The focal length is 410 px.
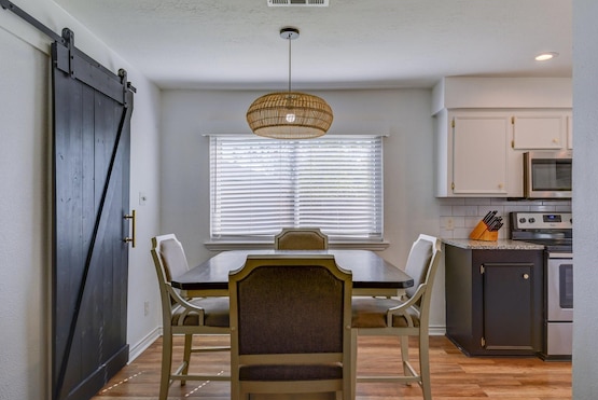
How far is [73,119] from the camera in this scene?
2.30 m

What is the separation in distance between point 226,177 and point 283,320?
251cm

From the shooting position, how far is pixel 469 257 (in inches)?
130

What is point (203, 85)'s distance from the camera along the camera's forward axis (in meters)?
3.82

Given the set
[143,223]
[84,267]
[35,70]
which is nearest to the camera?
[35,70]

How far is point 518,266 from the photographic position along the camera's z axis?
3.24m

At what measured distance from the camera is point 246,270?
1.60m

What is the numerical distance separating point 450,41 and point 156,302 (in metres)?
3.25

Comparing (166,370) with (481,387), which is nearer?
(166,370)

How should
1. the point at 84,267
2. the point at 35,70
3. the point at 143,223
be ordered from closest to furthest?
the point at 35,70 < the point at 84,267 < the point at 143,223

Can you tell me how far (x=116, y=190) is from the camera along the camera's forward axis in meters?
2.87

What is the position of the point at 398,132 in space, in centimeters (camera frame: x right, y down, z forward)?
(96, -66, 396)

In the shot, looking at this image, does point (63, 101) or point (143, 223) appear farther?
point (143, 223)

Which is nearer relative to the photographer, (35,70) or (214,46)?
(35,70)

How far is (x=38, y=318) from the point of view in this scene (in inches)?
82.1

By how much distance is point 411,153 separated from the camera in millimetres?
3956

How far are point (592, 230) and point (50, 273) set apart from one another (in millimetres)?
2530

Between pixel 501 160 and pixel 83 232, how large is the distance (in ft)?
10.8

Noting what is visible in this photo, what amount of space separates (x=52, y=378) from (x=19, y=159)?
46.2 inches

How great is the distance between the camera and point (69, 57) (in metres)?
2.24

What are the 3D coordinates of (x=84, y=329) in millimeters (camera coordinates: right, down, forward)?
(-1281, 772, 2435)

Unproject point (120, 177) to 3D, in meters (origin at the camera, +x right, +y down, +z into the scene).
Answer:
(-1.29, -0.16, 2.92)

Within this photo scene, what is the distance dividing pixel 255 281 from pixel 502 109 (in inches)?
117
